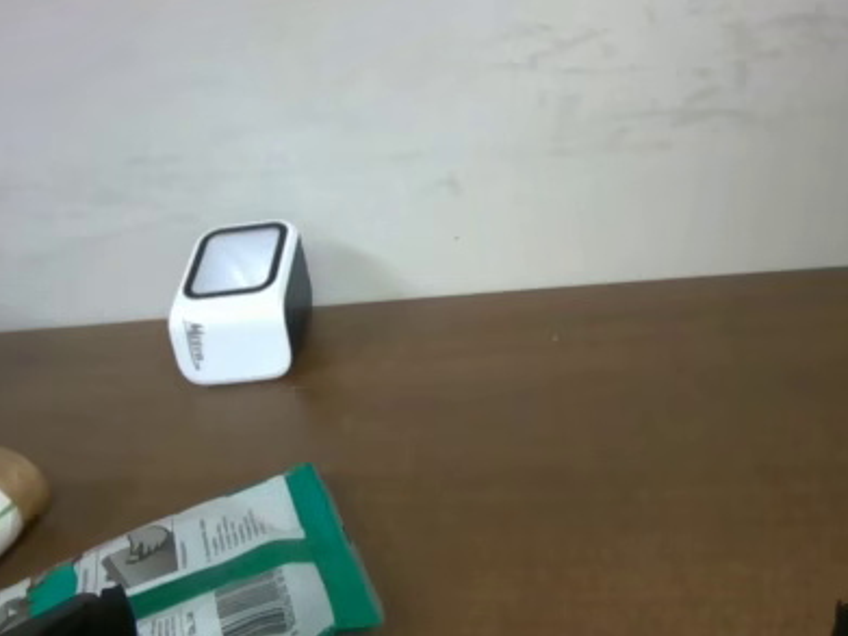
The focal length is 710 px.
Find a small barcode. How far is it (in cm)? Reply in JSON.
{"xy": [254, 611], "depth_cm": 31.1}
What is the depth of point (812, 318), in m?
0.511
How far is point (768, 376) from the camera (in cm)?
45.0
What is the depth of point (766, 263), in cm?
58.8
